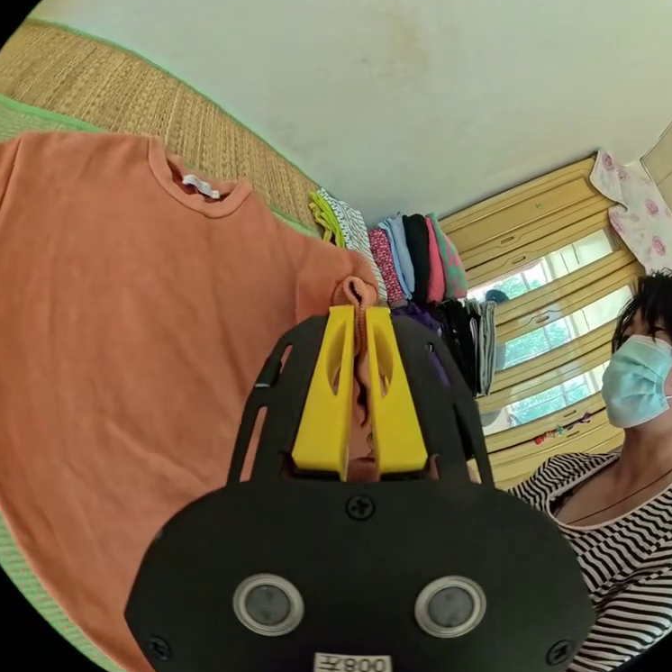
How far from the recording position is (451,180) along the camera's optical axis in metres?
1.116

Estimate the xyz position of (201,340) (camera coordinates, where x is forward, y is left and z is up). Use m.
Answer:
(0.312, 0.178, -0.009)

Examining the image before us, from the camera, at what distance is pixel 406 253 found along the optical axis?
3.677 feet

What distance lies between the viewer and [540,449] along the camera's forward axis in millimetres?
1291

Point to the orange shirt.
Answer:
[104, 309]

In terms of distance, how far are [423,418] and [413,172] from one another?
1.247m

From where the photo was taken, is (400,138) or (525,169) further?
(525,169)

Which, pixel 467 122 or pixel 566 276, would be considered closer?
pixel 467 122

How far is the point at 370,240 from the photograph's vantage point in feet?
3.675

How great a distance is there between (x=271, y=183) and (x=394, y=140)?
0.531m

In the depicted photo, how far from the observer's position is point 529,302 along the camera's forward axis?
1309 mm

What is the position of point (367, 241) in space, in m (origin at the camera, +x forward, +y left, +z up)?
(1.029, -0.129, 0.401)

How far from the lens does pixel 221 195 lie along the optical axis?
40.8 cm

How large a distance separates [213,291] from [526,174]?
1.904m

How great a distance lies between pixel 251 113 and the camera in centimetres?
51.2

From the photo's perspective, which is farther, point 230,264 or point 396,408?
point 230,264

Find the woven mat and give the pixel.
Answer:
(104, 94)

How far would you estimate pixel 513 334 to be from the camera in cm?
138.5

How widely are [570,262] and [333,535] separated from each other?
193.2cm
